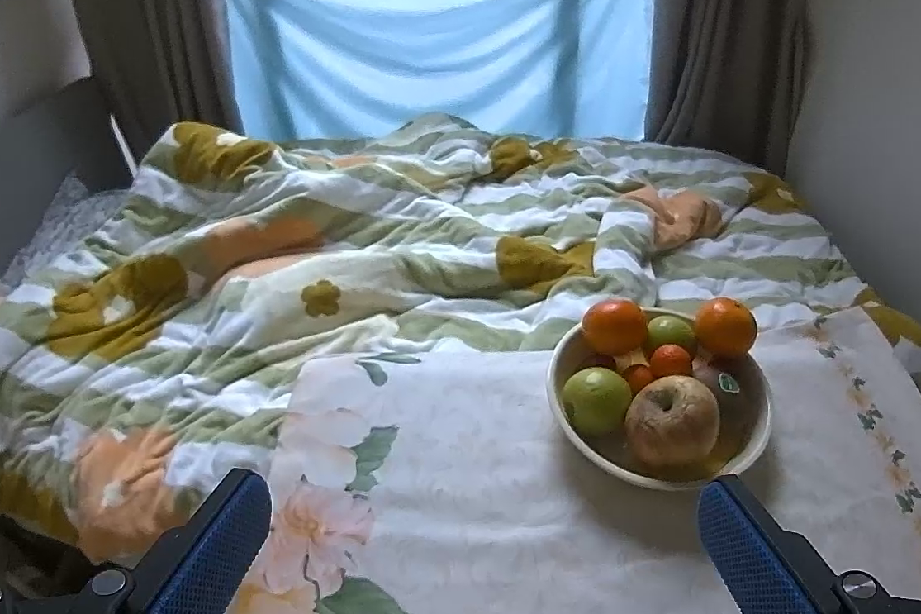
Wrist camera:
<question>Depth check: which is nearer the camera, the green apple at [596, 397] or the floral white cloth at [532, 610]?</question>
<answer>The floral white cloth</answer>
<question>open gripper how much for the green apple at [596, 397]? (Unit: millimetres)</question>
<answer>53 mm</answer>
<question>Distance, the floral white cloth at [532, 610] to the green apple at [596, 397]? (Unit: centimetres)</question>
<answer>16 cm</answer>
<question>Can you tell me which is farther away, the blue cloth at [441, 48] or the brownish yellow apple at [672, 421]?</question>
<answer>The blue cloth</answer>
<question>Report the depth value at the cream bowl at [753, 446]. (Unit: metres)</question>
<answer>0.36 m</answer>
